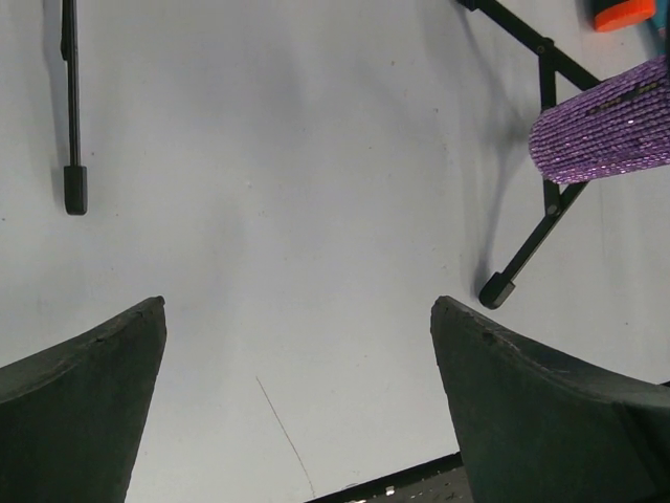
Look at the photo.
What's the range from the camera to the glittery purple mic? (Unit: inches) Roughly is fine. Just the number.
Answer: 7
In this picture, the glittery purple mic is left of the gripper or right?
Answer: right
